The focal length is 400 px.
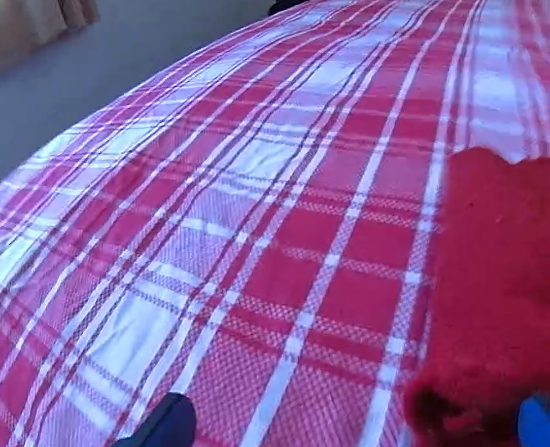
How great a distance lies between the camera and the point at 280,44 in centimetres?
53.4

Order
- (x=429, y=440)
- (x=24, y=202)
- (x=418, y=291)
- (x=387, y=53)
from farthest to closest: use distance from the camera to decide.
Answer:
(x=387, y=53) → (x=24, y=202) → (x=418, y=291) → (x=429, y=440)

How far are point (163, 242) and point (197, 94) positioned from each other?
24.7cm

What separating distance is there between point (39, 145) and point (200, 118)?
3.397 ft

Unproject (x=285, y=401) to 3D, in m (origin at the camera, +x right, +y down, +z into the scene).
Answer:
(0.002, 0.068, 0.142)

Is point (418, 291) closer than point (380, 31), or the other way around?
point (418, 291)

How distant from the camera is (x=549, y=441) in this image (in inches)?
2.80

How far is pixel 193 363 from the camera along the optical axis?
165mm

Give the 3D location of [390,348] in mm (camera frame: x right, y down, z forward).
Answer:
(47, 51, 150)

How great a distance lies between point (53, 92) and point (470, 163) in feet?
4.282

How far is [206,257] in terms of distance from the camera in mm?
220

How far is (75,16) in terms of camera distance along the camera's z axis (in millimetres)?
1004

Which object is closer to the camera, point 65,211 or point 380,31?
point 65,211

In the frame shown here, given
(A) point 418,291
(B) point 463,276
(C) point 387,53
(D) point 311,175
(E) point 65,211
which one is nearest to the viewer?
(B) point 463,276

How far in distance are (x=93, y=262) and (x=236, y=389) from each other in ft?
0.466

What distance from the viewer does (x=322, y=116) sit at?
1.068ft

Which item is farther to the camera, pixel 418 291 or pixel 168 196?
pixel 168 196

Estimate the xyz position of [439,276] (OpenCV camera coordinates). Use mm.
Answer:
(68, 21, 153)

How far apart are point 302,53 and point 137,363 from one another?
1.429 feet

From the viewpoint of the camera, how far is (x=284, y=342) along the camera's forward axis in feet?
0.538

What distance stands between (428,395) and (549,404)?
4.1cm

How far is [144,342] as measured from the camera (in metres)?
0.180

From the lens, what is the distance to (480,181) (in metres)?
0.179
